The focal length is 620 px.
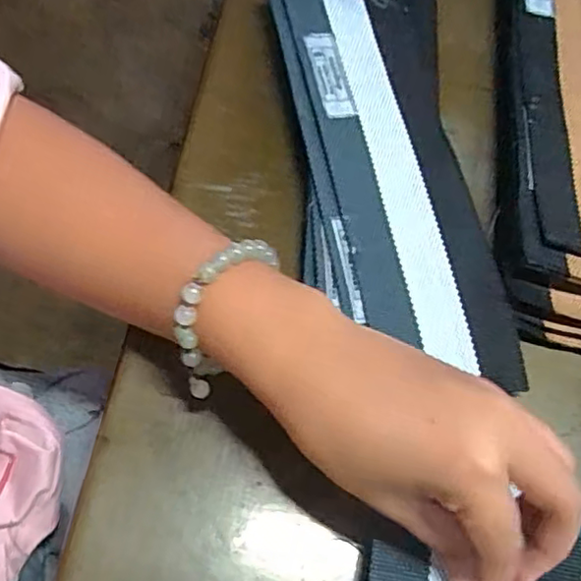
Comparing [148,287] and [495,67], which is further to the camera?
[495,67]

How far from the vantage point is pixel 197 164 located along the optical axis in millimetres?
357

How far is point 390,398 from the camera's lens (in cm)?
21.3

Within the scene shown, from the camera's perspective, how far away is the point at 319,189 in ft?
1.104

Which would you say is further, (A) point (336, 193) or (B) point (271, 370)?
(A) point (336, 193)

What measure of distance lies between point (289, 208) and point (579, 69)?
0.193 metres

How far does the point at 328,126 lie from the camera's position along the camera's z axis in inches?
14.02

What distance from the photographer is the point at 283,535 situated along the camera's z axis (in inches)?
10.61

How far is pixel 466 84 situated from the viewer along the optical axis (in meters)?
0.403

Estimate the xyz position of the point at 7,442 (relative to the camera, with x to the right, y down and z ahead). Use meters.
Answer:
(-0.166, 0.091, 0.359)

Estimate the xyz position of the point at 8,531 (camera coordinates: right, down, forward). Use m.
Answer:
(-0.162, 0.139, 0.343)

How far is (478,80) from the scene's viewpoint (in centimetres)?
39.9

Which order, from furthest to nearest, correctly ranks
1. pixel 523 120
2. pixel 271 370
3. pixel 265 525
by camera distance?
pixel 523 120
pixel 265 525
pixel 271 370

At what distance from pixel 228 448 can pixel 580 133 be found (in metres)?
0.260

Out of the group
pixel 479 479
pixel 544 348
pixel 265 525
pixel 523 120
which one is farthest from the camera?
pixel 523 120

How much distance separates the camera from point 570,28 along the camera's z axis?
0.405 meters

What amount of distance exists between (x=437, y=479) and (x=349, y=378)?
0.152 feet

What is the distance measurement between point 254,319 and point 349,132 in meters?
0.160

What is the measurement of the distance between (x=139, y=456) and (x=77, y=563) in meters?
0.053

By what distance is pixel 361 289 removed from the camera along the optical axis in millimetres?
316

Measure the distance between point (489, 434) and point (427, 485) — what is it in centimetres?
2.8

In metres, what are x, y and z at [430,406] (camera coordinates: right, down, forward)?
(0.049, 0.041, 0.210)

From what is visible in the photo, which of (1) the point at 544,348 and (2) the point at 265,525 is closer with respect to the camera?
(2) the point at 265,525
